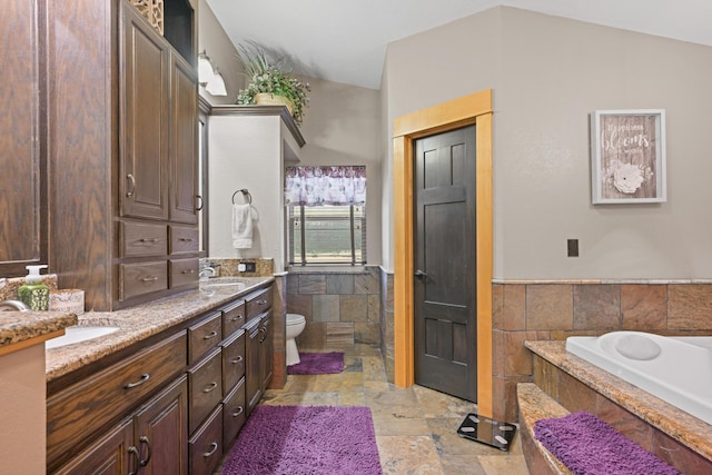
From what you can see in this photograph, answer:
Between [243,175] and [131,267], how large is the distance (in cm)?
155

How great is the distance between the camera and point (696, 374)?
2010 mm

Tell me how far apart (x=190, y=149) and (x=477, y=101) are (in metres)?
1.86

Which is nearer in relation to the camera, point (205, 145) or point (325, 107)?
point (205, 145)

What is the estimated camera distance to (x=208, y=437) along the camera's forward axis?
5.57ft

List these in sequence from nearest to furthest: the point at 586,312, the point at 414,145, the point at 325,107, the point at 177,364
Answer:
the point at 177,364, the point at 586,312, the point at 414,145, the point at 325,107

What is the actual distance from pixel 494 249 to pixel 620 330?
0.93m

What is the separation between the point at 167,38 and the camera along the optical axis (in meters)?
2.23

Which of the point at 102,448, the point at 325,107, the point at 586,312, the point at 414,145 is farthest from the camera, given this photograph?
the point at 325,107

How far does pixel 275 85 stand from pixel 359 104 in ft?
3.78

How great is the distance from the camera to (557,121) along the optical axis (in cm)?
240

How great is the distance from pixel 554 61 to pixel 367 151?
2010 millimetres

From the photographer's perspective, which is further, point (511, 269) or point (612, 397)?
point (511, 269)

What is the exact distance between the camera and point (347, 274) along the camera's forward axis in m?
3.93

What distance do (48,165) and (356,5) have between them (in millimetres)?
2216

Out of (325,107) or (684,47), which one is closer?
(684,47)

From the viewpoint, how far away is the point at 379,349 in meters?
3.85

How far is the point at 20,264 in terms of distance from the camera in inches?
53.3

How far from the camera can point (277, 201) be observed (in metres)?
3.00

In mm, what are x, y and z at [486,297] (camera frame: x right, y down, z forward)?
(875, 402, 2463)

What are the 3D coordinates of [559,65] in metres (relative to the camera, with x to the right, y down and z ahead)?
(1.33, -1.13, 2.41)

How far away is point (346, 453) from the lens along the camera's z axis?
2039 millimetres

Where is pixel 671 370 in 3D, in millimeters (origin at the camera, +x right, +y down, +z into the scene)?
(1757, 744, 2051)
